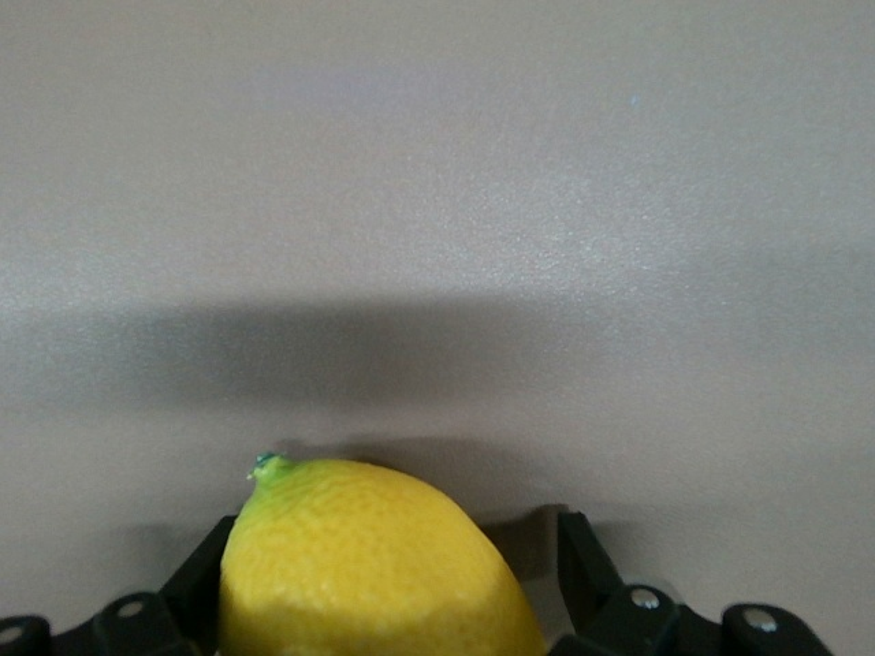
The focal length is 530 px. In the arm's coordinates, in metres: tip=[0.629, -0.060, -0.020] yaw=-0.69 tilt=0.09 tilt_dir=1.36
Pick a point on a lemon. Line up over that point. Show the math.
Lemon: pixel (350, 559)
Going straight down, the gripper lands at: (406, 522)
Offset right in the image ~ -0.006 m
Offset up in the image ~ 0.016 m, after correcting for the viewing angle (in raw pixels, the point is below the landing spot)
Image right, in the arm's axes = (cos(yaw), sin(yaw)) = (cos(-0.69), sin(-0.69)) = (0.771, -0.637)
Image up, in the arm's axes = (-sin(yaw), cos(yaw)) = (0.637, 0.771)
Move = offset right * image right + offset up * image up = -0.006 * (0.771, -0.637) + 0.016 * (0.637, 0.771) = (0.006, 0.016) m
Target = tip + move = (0.629, -0.060) + (0.006, 0.016) = (0.635, -0.044) m
Distance to move = sqrt(0.006**2 + 0.016**2) = 0.017 m
Lined up before the move (within 0.02 m)? 0.017 < 0.02, so yes
